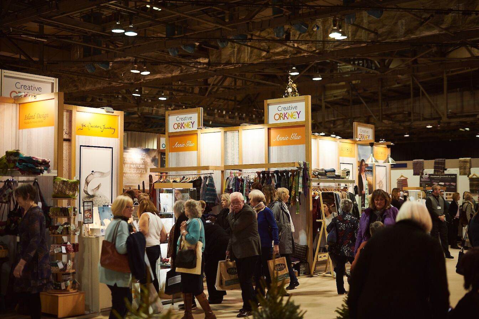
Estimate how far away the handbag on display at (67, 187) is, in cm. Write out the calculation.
Opposite edges: (52, 187), (78, 187)
Actual span ≈ 30.4 cm
Span in the image = 78 - 52 = 26 px
Focal length ≈ 540 px
Depth = focal length * actual span / span in the image = 540 * 30.4 / 26 = 631.4 cm
